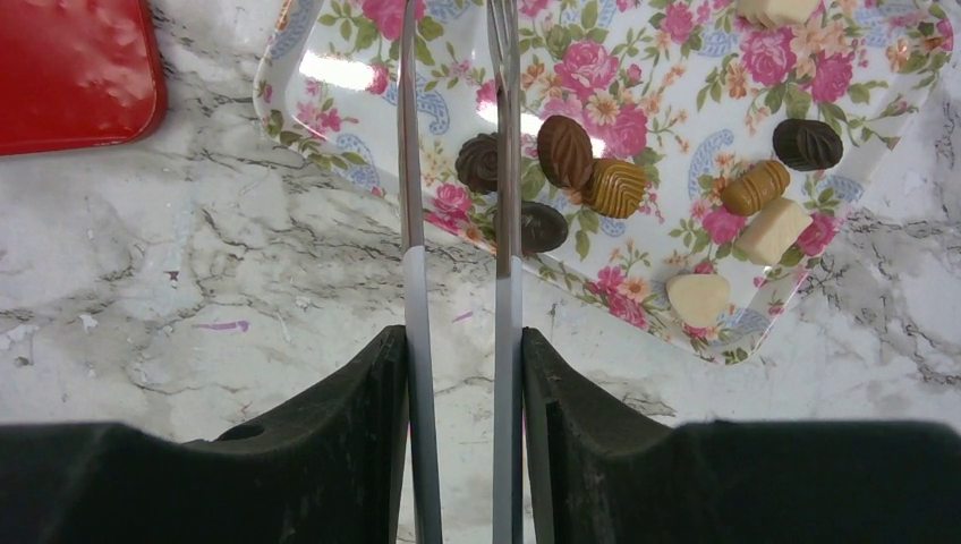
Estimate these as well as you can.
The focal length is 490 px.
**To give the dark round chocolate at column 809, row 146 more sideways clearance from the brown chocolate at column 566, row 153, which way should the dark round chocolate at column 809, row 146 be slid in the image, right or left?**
right

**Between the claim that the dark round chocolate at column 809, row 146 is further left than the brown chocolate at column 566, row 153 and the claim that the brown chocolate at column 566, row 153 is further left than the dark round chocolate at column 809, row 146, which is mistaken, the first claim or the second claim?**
the first claim

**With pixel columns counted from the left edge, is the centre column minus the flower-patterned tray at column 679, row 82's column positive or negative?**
negative

